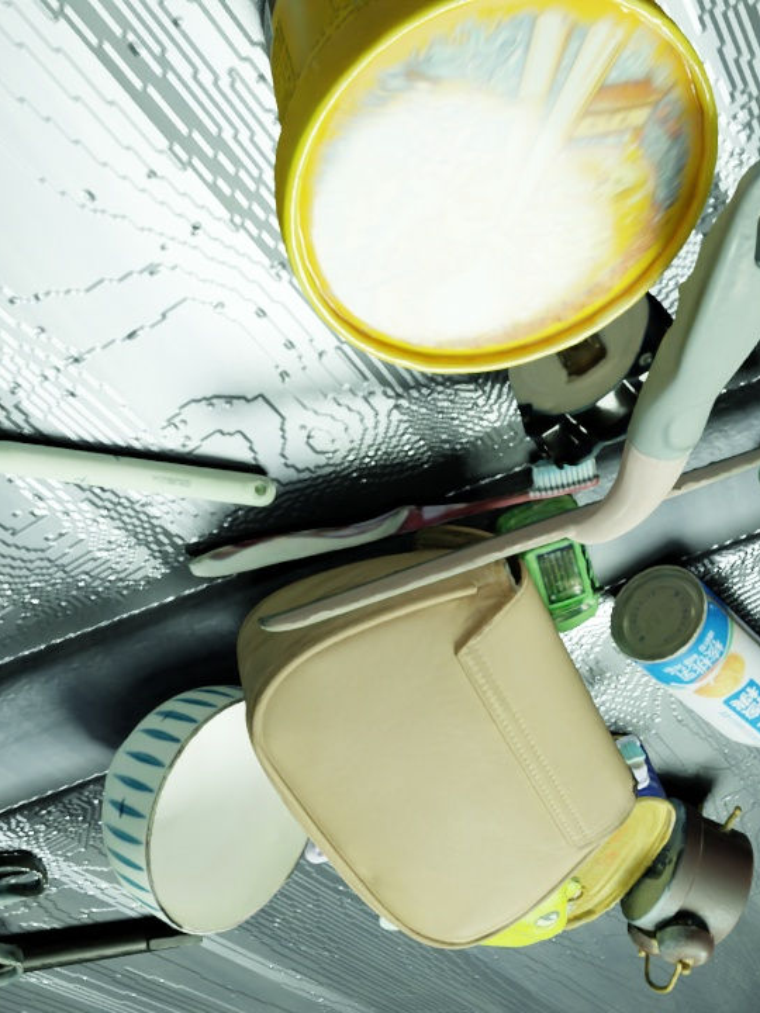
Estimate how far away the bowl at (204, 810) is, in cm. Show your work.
Edges: (148, 714), (242, 922)
Actual size ≈ 11.1 cm
Apparent size = √((242 - 148)² + (922 - 714)²) = 228 px
Focal length ≈ 1290 px
Distance = focal length · actual size / apparent size = 1290 · 11.1 / 228 = 62.8 cm
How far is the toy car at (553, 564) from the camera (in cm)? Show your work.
Edges: (519, 505), (588, 619)
Actual size ≈ 6.4 cm
Apparent size = √((588 - 519)² + (619 - 505)²) = 133 px
Distance = focal length · actual size / apparent size = 1290 · 6.4 / 133 = 62.1 cm
